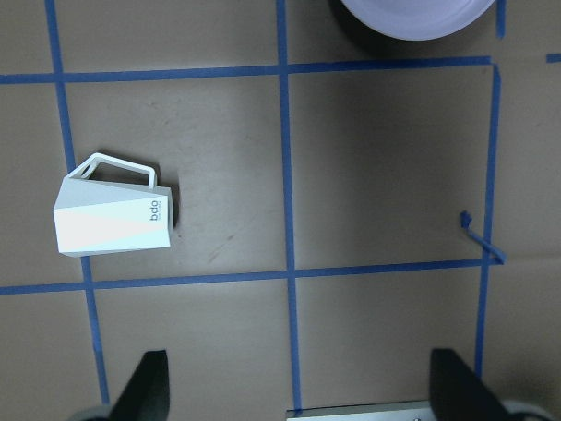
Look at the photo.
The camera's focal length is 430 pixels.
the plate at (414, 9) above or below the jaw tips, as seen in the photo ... above
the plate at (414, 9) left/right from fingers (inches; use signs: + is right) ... 5.6
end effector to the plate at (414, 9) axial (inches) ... 12.9
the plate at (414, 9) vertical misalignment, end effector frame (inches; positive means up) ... 9.0
